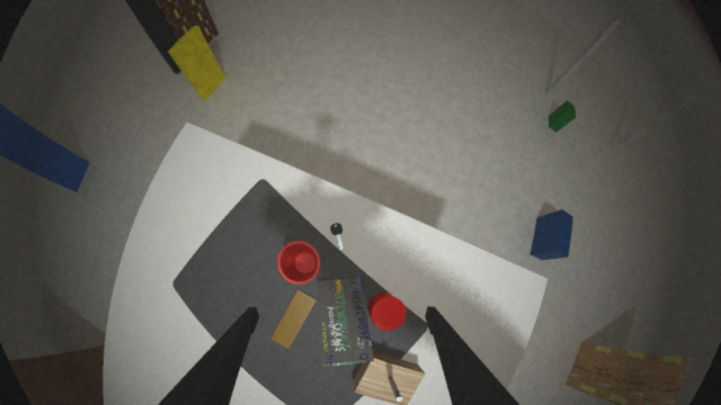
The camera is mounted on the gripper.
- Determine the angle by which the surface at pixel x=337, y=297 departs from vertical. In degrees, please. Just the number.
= 53
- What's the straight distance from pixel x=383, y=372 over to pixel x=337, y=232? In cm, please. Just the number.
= 22.5
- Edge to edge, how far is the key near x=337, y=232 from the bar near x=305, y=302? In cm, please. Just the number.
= 8.6
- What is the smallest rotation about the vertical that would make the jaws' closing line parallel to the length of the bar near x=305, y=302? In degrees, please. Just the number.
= 60
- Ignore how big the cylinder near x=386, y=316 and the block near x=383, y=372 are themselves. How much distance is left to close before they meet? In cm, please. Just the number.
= 4.8
